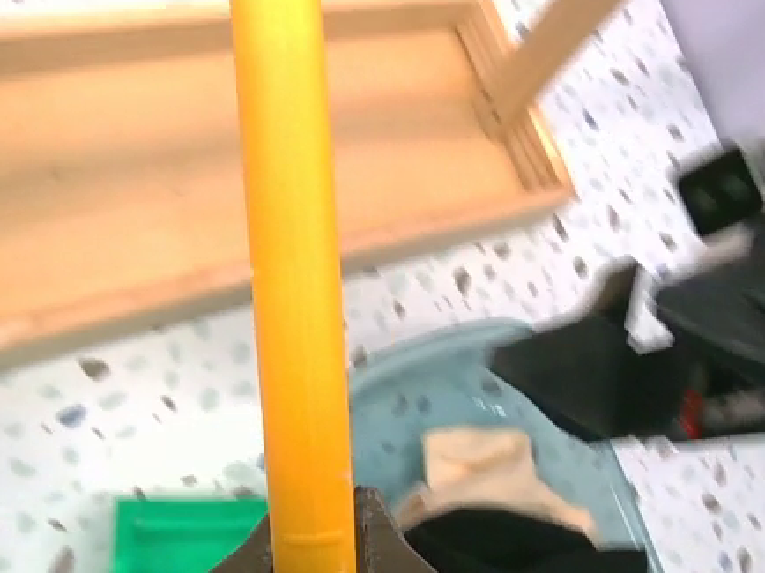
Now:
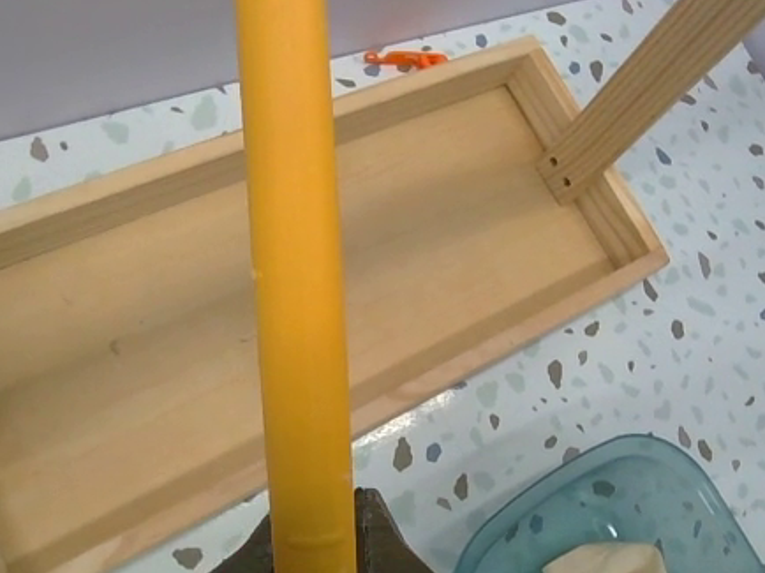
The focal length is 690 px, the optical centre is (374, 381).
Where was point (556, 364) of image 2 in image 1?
[462, 270]
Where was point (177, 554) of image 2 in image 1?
[83, 363]
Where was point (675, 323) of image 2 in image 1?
[579, 262]
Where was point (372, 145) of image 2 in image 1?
[325, 52]
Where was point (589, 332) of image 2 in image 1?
[497, 250]
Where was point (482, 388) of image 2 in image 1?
[391, 278]
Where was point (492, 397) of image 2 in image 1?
[399, 287]
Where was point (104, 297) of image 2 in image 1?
[54, 128]
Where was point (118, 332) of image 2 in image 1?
[62, 161]
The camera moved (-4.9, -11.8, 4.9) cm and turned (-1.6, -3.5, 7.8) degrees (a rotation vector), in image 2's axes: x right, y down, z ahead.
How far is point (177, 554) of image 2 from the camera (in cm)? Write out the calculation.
Same point in image 1: (83, 363)
Lens distortion: small
With the camera's turn undone = (83, 363) rotated by (1.6, 3.5, -7.8) degrees = (130, 380)
Shift in y = 380 - 554 = -174 px
Pixels from centre = 380 - 381 = -1 px
Depth = (focal length * move down - pixels from centre * move ahead) / shift = (690 * (-11.8) - (-1) * 4.9) / (-174) = (-8142 - (-4.9)) / (-174) = -8137.1 / (-174) = 46.8 cm
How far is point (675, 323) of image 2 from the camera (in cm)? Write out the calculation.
Same point in image 1: (579, 262)
Lens distortion: small
With the camera's turn undone = (579, 262) rotated by (1.6, 3.5, -7.8) degrees = (607, 209)
Shift in y = 209 - 323 = -114 px
Pixels from centre = 209 - 381 = -172 px
Depth = (focal length * move down - pixels from centre * move ahead) / shift = (690 * (-11.8) - (-172) * 4.9) / (-114) = (-8142 - (-842.8)) / (-114) = -7299.2 / (-114) = 64.0 cm
